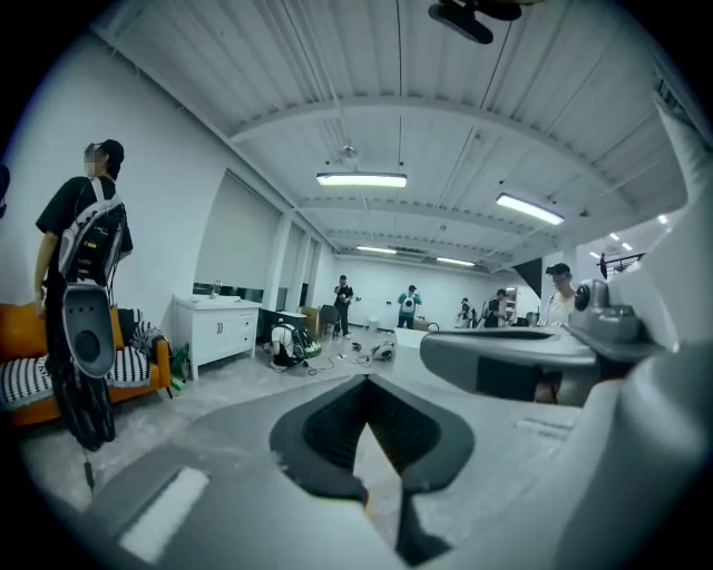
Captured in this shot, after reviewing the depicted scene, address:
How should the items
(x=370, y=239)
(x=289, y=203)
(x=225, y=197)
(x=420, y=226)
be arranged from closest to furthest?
(x=225, y=197)
(x=289, y=203)
(x=420, y=226)
(x=370, y=239)

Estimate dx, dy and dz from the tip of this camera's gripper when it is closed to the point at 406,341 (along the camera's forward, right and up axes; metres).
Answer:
(2.100, 0.626, -0.654)

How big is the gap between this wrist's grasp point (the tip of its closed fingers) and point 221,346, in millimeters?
2133

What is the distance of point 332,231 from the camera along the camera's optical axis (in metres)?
4.410

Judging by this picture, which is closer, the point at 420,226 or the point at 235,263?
the point at 235,263

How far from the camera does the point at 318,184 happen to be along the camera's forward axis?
96.83 inches

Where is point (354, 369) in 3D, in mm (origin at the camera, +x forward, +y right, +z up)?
(2315, -74, -1158)

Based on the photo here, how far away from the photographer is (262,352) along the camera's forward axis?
2238 mm

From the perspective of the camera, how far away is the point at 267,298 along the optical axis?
9.738 feet

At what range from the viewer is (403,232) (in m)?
3.836

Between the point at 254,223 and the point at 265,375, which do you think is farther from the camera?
the point at 254,223

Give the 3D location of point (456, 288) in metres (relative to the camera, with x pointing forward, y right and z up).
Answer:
(4.587, 2.855, 0.029)

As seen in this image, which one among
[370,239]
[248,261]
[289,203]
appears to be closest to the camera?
[248,261]

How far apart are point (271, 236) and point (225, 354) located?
218.7cm

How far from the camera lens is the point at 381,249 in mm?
4456

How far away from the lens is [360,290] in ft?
16.626

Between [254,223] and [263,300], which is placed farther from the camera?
[263,300]

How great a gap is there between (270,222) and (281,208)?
0.335 m

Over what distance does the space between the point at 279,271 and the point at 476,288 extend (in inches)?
207.42

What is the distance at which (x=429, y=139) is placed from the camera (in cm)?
133.7

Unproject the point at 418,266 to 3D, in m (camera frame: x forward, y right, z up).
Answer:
(4.790, 1.728, 0.689)

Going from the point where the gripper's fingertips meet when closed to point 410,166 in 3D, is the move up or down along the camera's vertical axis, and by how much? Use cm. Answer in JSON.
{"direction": "up", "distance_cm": 162.4}

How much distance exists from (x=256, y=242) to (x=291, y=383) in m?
2.267

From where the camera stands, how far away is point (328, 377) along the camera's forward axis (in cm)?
193.5

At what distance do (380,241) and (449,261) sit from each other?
2030 millimetres

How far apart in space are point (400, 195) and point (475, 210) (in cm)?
131.1

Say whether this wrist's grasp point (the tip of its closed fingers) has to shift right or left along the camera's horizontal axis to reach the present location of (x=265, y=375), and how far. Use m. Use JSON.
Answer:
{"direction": "left", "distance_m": 1.093}
